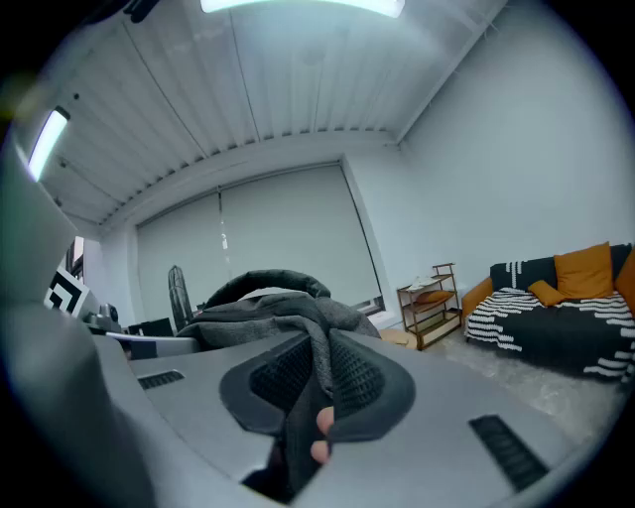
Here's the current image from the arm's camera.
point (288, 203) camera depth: 7 ft
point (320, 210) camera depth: 7 ft
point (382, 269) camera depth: 7 ft
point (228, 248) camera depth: 7 ft
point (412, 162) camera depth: 7 ft
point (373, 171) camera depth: 7 ft
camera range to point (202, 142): 5 ft
